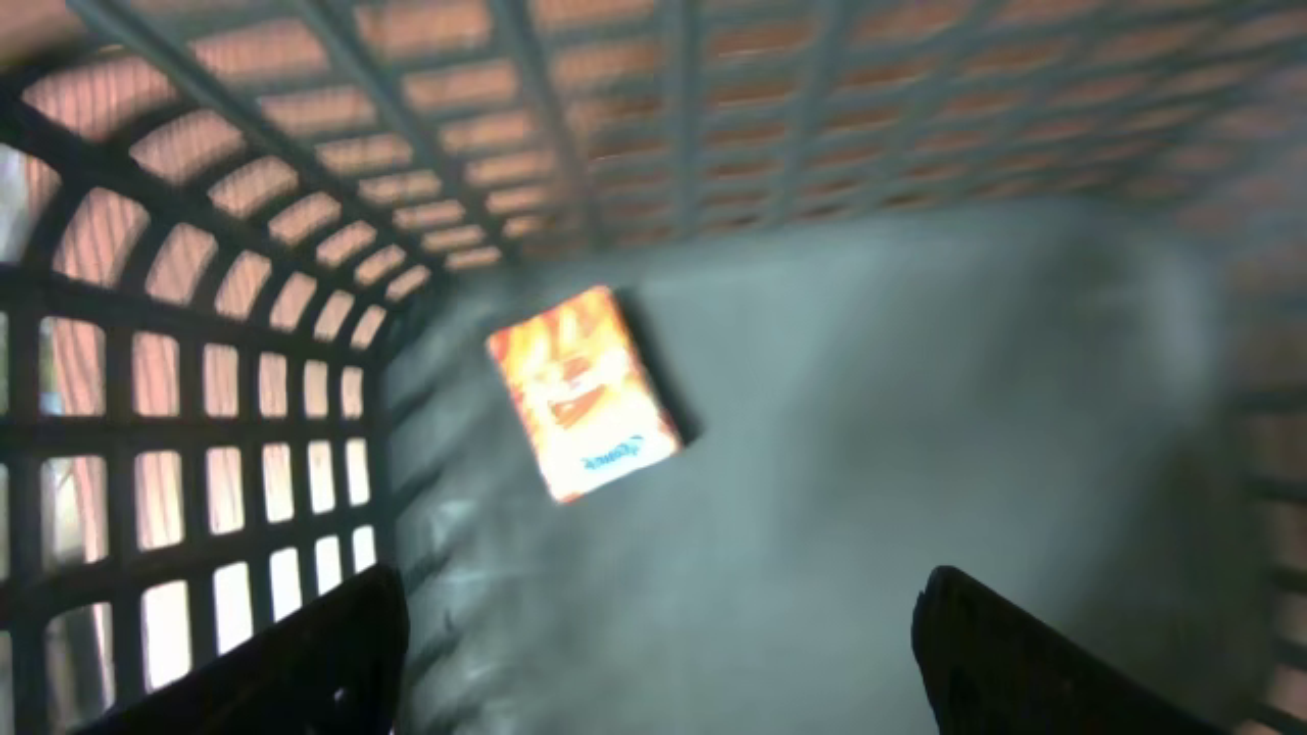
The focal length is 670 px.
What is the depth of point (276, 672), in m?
0.07
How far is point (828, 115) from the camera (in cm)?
19.4
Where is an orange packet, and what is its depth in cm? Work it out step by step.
Pixel: (589, 393)
Edge pixels: (547, 312), (622, 475)
Apparent size = √((622 − 547)² + (475 − 312)²) = 179 px
Real size ≈ 7.0 cm
Distance from the camera = focal length × real size ÷ apparent size = 670 × 7.0 ÷ 179 = 26.2 cm
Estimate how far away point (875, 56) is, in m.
0.17
